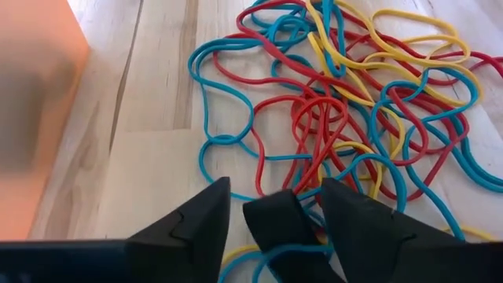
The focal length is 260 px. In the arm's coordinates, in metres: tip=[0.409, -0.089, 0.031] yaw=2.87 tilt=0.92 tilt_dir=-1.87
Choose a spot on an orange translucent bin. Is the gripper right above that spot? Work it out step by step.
Orange translucent bin: at (44, 49)
Where the gripper would land: (277, 188)
Gap right in the image ≈ -0.121 m
Gap up in the image ≈ 0.070 m
Image right, in the arm's axes = (cos(yaw), sin(yaw)) = (cos(2.87), sin(2.87)) = (-0.963, 0.268)
Image up, in the arm's axes = (-sin(yaw), cos(yaw)) = (-0.268, -0.963)
Move = gap right * image right + gap up * image up = -0.121 * (-0.963, 0.268) + 0.070 * (-0.268, -0.963) = (0.098, -0.100) m
New position = tip + move = (0.409, -0.089) + (0.098, -0.100) = (0.507, -0.189) m
Distance to move = sqrt(0.098^2 + (-0.100)^2) = 0.140 m
Lined up (within 0.02 m)? 0.140 >= 0.02, so no
